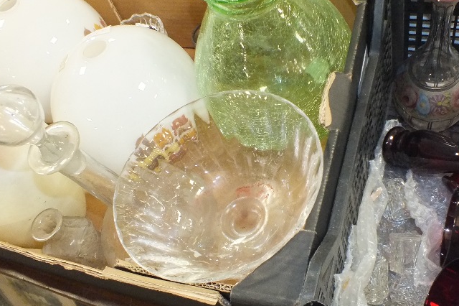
Looking at this photo, what's the depth of the etched glass bowl @ (218, 187)? Tell me briefly.
Answer: The etched glass bowl @ (218, 187) is at a depth of 69.9 cm.
Could you estimate how far the green crackle glass vase @ (262, 19) is from the camera? Tell me briefly.
Answer: The green crackle glass vase @ (262, 19) lies at roughly 60.8 cm from the camera.
Please work out how wide the etched glass bowl @ (218, 187) is. Tell me briefly.
Answer: From the image, the width of the etched glass bowl @ (218, 187) is estimated at 23.2 cm.
